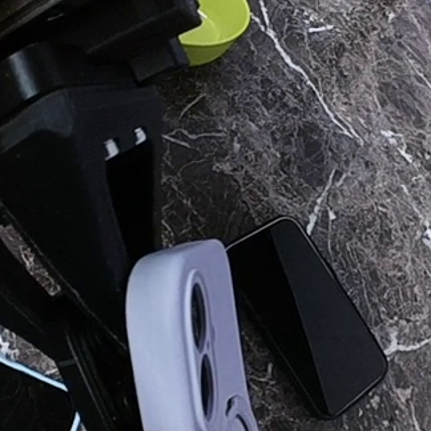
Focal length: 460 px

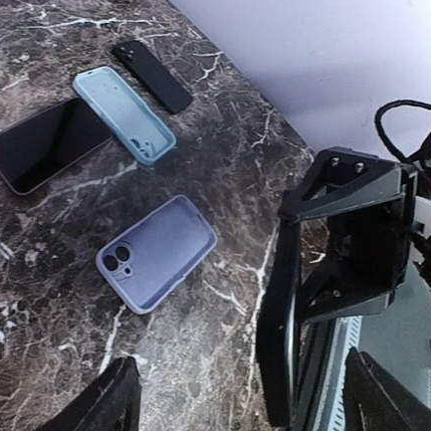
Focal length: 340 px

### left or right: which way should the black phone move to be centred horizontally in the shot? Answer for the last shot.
right

